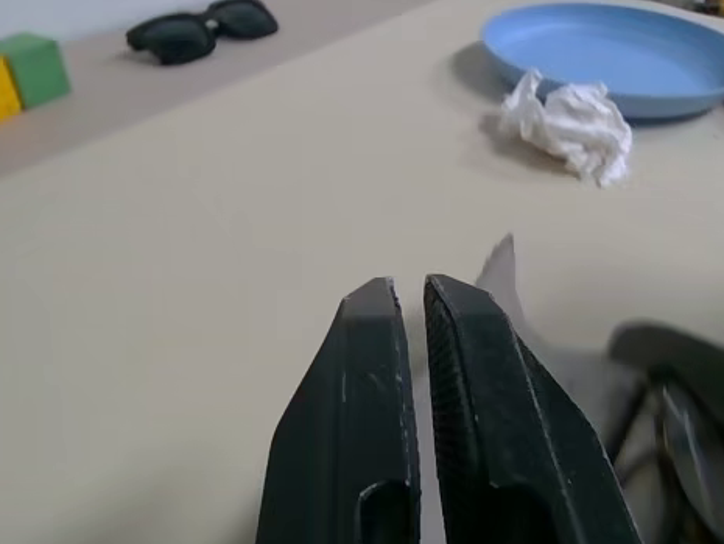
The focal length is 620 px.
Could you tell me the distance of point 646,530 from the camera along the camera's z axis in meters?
0.18

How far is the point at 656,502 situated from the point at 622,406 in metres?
0.03

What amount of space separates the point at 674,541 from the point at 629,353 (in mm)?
65

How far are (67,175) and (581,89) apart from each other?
0.988 ft

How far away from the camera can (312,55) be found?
50.4 cm

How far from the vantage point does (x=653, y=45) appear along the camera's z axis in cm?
49.6

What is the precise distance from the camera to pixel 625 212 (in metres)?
0.32

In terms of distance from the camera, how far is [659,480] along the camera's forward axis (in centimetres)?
18.9

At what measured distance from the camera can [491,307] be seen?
82mm

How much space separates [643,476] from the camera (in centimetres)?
19.1

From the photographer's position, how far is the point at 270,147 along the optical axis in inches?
14.76

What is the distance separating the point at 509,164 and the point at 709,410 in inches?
7.69

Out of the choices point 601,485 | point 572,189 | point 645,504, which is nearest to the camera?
point 601,485

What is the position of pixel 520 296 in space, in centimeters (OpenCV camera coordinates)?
(6.7, 1.0, 26.1)

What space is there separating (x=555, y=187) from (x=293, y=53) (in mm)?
273

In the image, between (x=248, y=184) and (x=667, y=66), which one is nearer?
(x=248, y=184)

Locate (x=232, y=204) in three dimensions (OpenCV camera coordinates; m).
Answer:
(-0.068, -0.036, 0.322)

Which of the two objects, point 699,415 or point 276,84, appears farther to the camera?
point 276,84

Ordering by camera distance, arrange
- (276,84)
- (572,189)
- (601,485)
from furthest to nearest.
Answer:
(276,84) > (572,189) > (601,485)

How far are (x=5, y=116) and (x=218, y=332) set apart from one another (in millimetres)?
285

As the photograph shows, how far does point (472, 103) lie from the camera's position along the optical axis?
42.6 centimetres

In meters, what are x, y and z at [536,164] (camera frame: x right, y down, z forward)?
(0.102, -0.063, 0.359)
